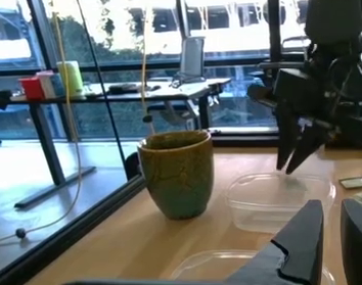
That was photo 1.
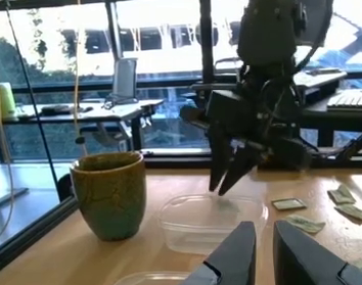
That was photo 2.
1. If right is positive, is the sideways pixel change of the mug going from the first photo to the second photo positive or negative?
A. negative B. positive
A
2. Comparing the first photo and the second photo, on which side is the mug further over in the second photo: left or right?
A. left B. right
A
